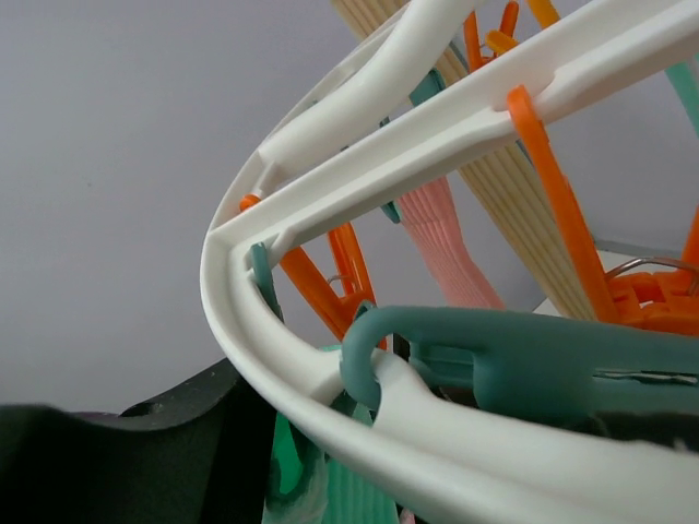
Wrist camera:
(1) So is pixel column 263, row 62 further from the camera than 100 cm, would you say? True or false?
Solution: false
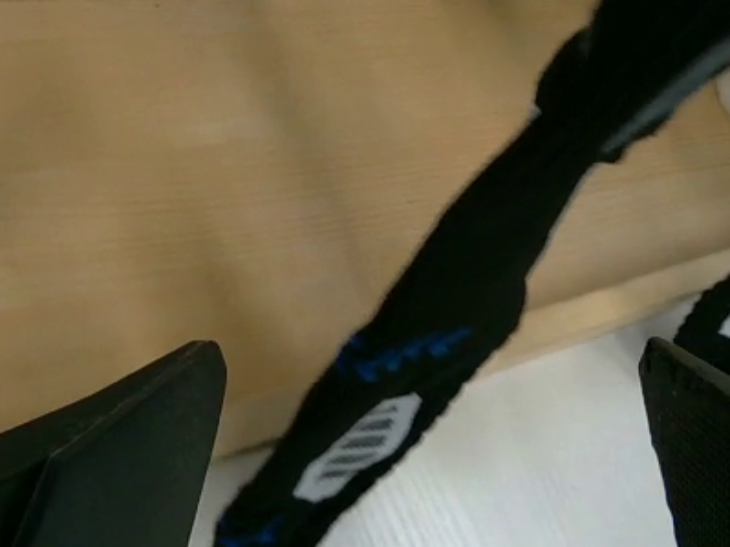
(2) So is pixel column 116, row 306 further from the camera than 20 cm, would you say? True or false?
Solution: true
